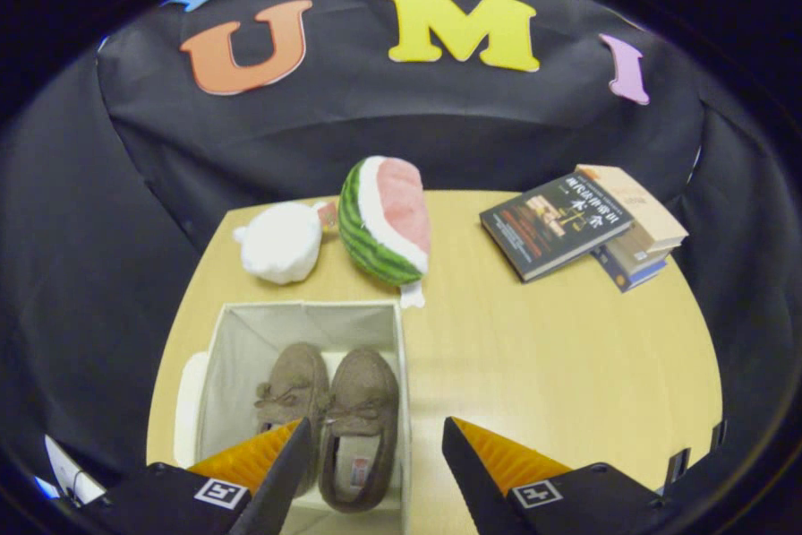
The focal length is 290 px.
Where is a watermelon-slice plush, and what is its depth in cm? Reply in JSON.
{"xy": [384, 220], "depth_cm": 39.7}
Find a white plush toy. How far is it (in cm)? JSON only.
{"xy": [281, 237], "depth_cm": 42.5}
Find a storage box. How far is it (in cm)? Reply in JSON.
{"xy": [260, 328], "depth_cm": 31.2}
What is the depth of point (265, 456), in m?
0.10
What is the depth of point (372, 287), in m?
0.48
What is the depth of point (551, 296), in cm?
44.8
